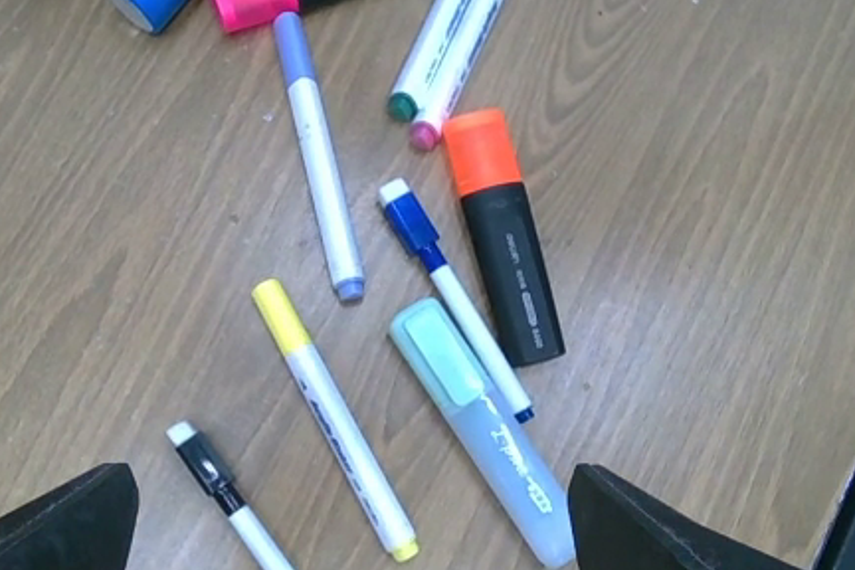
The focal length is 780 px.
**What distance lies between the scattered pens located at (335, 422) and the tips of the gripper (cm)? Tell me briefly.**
Right now, the scattered pens located at (335, 422) is 15.5cm from the gripper tips.

